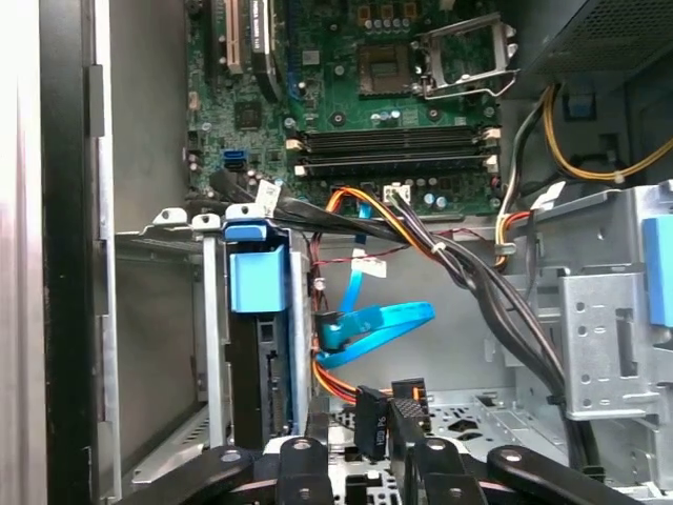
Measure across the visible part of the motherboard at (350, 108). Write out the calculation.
True size ≈ 24.2 cm
Edges: (188, 108), (496, 108)
Apparent size = 496 − 188 = 308 px
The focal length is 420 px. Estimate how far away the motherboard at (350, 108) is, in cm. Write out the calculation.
Distance from the camera = focal length × true size / apparent size = 420 × 24.2 / 308 = 33.0 cm
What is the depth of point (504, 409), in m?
0.313
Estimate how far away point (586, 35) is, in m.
0.248
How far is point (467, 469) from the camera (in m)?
0.100
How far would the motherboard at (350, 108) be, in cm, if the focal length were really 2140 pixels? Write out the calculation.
Distance from the camera = focal length × true size / apparent size = 2140 × 24.2 / 308 = 168.1 cm
